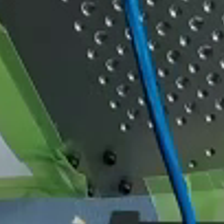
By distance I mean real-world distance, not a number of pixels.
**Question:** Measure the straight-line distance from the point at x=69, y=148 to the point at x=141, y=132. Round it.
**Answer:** 0.06m

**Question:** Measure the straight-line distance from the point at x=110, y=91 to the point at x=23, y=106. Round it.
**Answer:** 0.07m

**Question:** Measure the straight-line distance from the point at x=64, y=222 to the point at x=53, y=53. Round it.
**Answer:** 0.26m

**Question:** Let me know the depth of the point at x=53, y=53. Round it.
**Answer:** 0.42m

